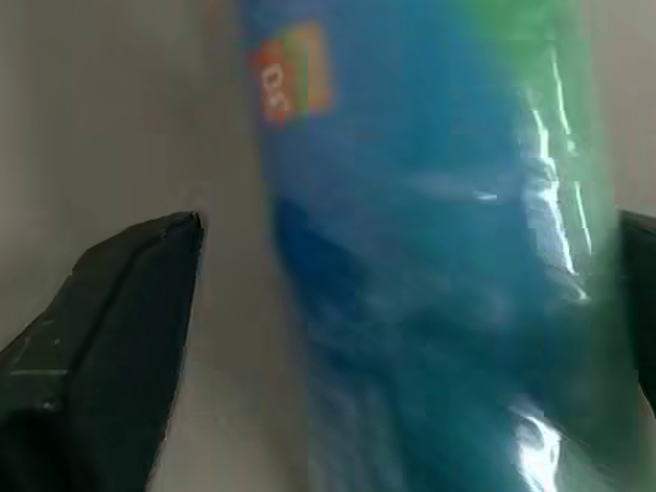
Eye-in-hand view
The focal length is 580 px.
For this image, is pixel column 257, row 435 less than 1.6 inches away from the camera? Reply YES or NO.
NO
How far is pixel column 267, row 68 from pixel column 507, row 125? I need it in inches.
1.3
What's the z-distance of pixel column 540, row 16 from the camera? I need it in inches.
2.9
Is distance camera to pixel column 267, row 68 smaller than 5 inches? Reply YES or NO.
YES
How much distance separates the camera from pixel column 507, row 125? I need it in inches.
2.9
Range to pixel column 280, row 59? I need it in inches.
3.0
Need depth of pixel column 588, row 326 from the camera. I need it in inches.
2.7
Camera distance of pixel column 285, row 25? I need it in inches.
3.0
